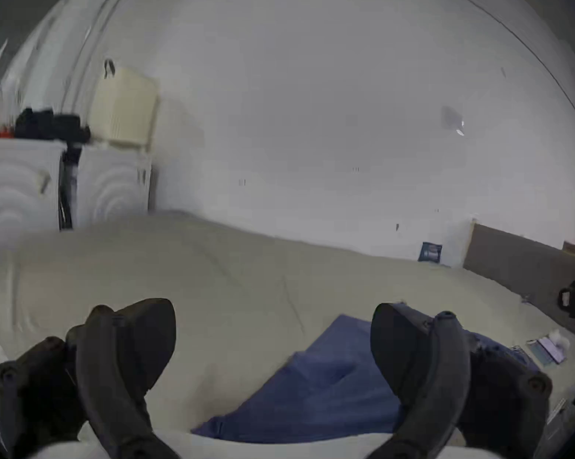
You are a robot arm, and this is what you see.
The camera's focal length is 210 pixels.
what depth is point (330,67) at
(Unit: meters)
around 0.987 m

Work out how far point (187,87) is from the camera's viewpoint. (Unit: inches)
around 41.8 in

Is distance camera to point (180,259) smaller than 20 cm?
no

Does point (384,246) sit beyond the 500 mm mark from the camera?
yes

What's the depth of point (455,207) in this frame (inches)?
around 44.1 in

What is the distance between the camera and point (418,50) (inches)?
around 35.3 in

